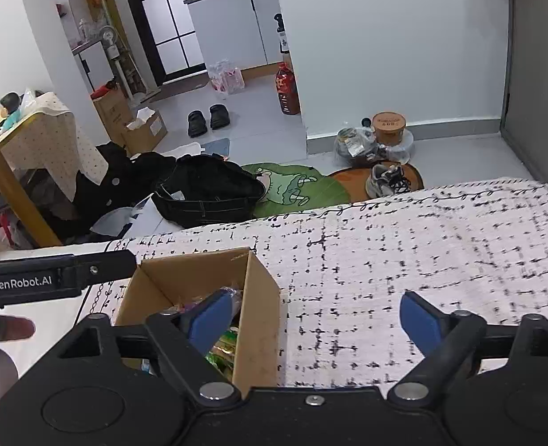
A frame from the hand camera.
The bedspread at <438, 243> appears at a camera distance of 374 millimetres.
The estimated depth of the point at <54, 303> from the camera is 512 millimetres.
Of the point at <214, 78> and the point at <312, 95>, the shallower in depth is the point at <312, 95>.
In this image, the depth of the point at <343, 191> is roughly 1207 millimetres.
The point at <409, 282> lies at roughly 359 millimetres from the camera.
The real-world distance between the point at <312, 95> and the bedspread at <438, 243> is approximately 1100 millimetres.
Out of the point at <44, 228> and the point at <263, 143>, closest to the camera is the point at <44, 228>.
